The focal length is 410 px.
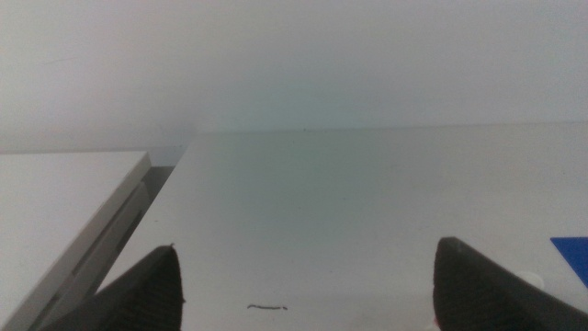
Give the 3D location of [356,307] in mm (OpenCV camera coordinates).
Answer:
(45, 110, 328)

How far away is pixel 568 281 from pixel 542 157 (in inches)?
9.01

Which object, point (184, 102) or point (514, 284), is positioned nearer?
point (514, 284)

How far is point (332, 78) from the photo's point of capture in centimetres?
61.3

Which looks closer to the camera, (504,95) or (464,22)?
(464,22)

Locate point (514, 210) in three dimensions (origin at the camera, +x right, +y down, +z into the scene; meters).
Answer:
(0.221, 0.044, 0.428)

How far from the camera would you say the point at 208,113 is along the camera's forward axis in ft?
2.16

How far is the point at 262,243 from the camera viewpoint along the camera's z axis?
40.7cm

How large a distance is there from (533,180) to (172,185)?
1.405 ft

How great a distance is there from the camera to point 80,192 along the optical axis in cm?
52.4

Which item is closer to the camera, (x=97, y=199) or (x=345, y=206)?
(x=345, y=206)

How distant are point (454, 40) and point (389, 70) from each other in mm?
93

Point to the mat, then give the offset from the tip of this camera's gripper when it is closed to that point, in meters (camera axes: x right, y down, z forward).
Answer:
[573,256], offset (0.236, 0.048, 0.244)

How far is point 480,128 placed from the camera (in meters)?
0.61

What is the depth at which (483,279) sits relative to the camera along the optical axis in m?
0.09

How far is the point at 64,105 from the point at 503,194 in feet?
2.12

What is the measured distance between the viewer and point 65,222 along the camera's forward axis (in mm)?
467

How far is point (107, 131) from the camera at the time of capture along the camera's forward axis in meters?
0.69
